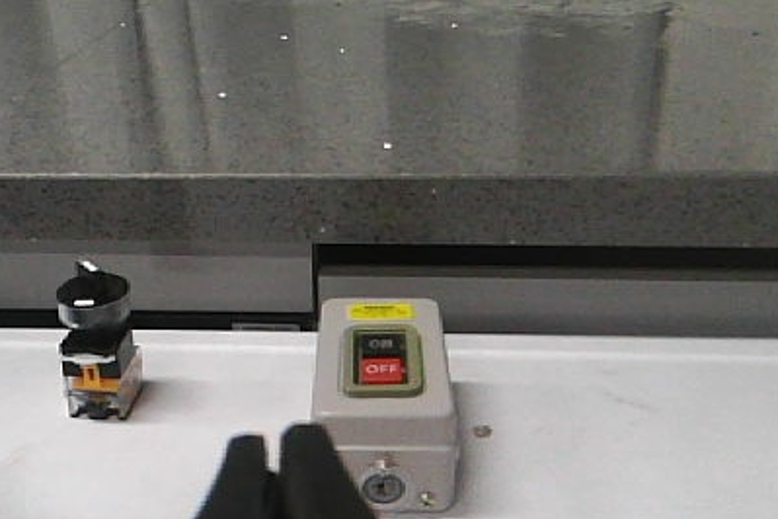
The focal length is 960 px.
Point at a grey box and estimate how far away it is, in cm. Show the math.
Location: (387, 426)
Edges: (312, 405), (455, 405)
Span in pixels = 455 - 312 = 143 px
Physical span ≈ 5.6 cm
Distance from the camera = focal length · physical span / span in pixels = 960 · 5.6 / 143 = 37.6 cm
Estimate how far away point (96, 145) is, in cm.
55.6
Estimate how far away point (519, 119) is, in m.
0.574
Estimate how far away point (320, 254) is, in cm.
53.5
